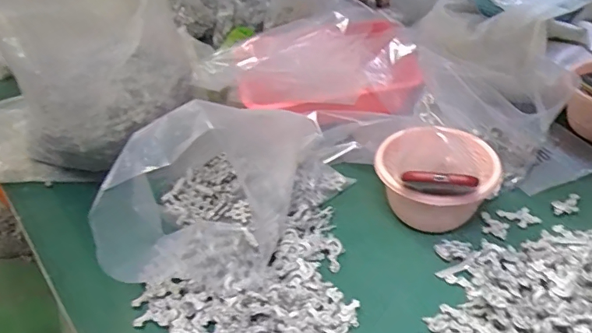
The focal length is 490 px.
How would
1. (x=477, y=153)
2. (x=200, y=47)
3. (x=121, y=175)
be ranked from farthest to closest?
(x=200, y=47) > (x=477, y=153) > (x=121, y=175)

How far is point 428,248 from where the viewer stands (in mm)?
619

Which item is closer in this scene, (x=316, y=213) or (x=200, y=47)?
(x=316, y=213)

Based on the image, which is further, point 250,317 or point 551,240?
point 551,240

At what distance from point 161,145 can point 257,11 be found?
633mm

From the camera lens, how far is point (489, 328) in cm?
50.4

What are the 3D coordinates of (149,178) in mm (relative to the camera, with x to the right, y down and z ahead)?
(-197, 16, 661)

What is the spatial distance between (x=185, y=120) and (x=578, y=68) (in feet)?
2.09

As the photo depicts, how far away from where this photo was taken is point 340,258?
0.61 m

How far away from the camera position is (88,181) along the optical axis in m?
0.77

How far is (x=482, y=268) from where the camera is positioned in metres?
0.58

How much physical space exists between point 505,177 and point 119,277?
0.52m

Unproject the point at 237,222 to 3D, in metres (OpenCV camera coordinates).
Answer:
(-0.073, 0.072, 0.621)

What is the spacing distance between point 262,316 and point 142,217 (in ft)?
0.73

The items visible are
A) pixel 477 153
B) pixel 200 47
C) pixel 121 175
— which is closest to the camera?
pixel 121 175

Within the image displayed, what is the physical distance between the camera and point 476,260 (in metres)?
0.58

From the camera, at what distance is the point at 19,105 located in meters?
0.88

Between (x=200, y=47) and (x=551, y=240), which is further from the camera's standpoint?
(x=200, y=47)

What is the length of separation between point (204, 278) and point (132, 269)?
0.270 feet

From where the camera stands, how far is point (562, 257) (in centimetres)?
54.1

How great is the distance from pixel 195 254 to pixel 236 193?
10.0cm

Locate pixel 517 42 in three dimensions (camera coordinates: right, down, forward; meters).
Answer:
(0.352, -0.197, 0.779)

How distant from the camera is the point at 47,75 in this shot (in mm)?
615
